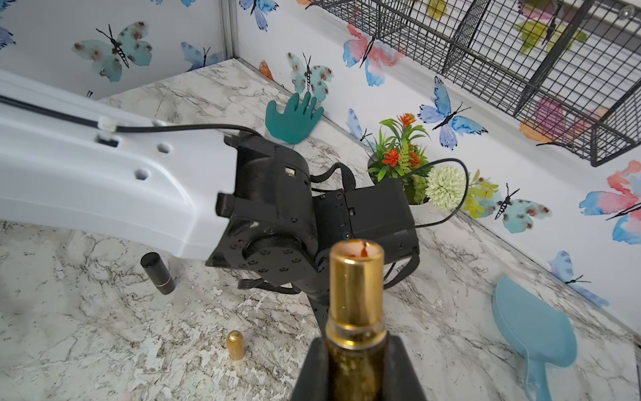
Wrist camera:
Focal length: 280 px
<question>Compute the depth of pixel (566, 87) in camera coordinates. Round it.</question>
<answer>It's 37 centimetres away.</answer>
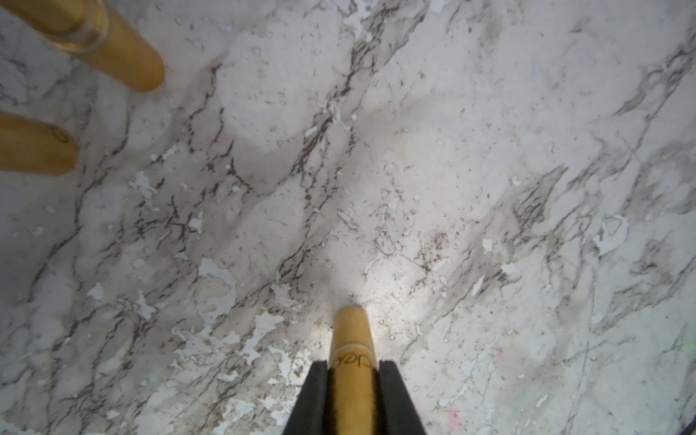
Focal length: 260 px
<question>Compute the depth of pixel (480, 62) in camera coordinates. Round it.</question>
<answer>It's 13 centimetres away.</answer>
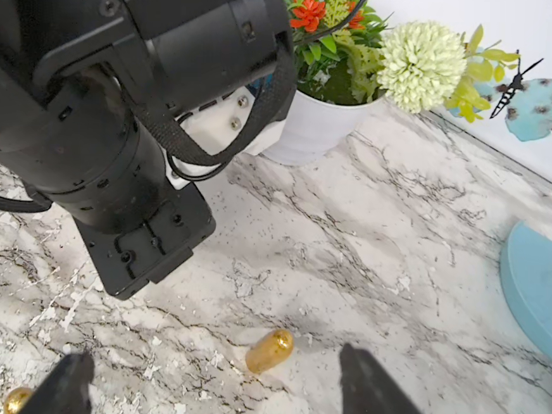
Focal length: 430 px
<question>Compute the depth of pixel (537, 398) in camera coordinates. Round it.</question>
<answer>It's 42 centimetres away.</answer>
